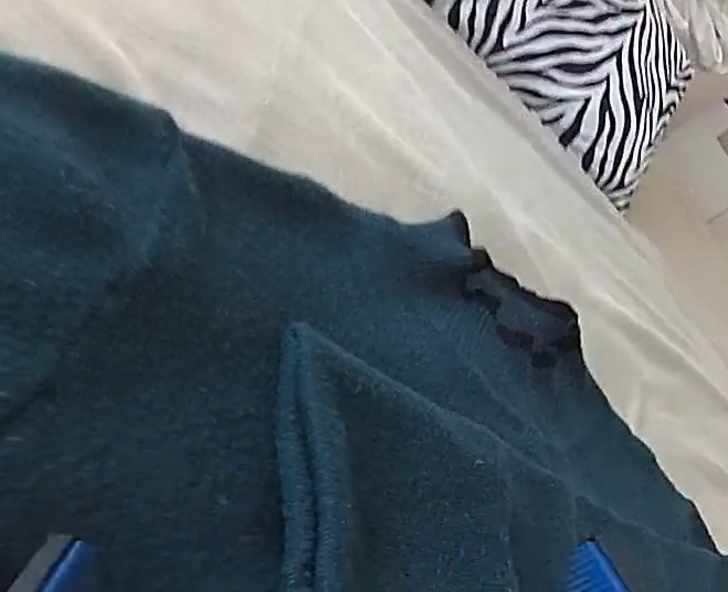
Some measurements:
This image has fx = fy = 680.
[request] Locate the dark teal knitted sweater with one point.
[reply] x=133, y=473
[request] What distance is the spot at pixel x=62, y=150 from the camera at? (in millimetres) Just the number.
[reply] 169
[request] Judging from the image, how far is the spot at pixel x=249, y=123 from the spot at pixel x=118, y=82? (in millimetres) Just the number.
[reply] 62
